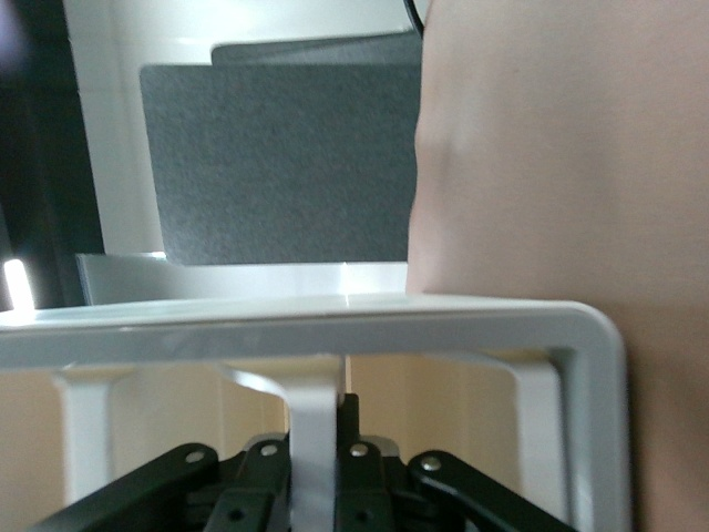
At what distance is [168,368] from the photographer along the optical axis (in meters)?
0.15

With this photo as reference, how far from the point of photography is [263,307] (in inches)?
5.11

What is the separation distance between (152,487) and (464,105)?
0.932ft

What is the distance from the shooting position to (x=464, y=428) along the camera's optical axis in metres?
0.21

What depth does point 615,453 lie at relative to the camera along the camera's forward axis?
0.12 meters

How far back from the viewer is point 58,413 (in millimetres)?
161

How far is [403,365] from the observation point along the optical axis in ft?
0.94

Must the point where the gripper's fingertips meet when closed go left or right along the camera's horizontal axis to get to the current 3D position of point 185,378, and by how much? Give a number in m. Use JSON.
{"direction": "left", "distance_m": 0.056}

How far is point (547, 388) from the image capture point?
0.13 metres

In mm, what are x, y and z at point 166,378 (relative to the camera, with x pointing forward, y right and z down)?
(152, -68, 38)

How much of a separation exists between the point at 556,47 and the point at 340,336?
143 millimetres

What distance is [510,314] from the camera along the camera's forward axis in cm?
12.0

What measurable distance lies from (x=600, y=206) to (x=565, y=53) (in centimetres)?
6.5

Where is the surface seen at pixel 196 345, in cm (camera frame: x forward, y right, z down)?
(11.7, -4.4, 2.0)

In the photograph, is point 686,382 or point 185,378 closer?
point 686,382

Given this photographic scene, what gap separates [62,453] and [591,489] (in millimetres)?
189

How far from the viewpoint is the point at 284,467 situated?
111 mm

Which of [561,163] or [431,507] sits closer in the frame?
[431,507]

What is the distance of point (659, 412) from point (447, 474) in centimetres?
6.1

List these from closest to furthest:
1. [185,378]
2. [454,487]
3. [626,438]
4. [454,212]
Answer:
[454,487] → [626,438] → [185,378] → [454,212]

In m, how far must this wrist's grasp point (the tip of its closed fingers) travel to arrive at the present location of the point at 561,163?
0.14

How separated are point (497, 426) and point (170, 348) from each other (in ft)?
0.37

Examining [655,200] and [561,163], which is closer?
[655,200]

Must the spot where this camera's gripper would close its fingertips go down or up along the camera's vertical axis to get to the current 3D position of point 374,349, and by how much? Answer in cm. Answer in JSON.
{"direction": "up", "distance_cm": 4.1}

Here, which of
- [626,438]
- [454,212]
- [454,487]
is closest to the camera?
[454,487]

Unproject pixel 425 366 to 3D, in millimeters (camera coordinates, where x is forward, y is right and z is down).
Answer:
(262, 41, 58)

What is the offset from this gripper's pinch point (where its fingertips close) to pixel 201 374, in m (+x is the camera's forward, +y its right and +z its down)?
(0.008, -0.053, -0.021)
